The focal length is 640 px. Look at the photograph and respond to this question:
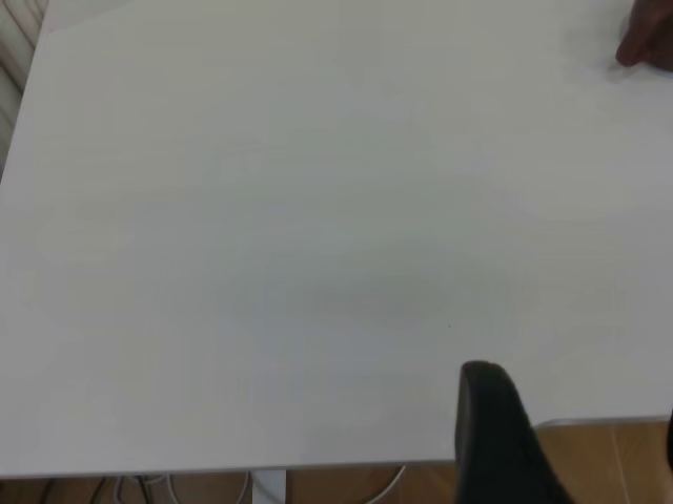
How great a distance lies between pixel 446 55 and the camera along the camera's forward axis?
0.62m

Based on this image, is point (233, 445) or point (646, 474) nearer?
point (233, 445)

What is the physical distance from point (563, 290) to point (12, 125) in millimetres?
548

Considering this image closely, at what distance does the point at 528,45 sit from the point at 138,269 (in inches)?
16.30

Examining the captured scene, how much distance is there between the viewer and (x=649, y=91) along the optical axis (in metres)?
0.58

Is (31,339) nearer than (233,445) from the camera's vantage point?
No

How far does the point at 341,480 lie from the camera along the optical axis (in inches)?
48.45

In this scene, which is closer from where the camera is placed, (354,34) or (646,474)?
(354,34)

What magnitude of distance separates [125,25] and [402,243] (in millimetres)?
382

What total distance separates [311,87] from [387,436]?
335 millimetres

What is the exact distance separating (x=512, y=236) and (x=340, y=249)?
14.3 cm

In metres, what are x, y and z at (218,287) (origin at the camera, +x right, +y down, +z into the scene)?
(-0.104, 0.023, 0.535)

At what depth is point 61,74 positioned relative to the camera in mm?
651

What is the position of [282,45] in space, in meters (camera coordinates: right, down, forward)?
(-0.061, -0.214, 0.643)

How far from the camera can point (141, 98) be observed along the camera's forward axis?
628mm

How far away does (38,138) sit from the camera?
617 millimetres

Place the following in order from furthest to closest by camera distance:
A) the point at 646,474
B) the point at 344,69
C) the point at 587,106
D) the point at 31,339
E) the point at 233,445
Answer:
the point at 646,474
the point at 344,69
the point at 587,106
the point at 31,339
the point at 233,445

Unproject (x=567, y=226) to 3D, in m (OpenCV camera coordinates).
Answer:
(0.183, -0.028, 0.531)

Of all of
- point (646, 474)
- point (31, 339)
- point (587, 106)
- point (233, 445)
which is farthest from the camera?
point (646, 474)

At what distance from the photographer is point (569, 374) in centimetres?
47.9

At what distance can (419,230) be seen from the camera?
54.1 cm

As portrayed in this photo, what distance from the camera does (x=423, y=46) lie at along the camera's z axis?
0.63m

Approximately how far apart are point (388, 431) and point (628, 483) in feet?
3.20
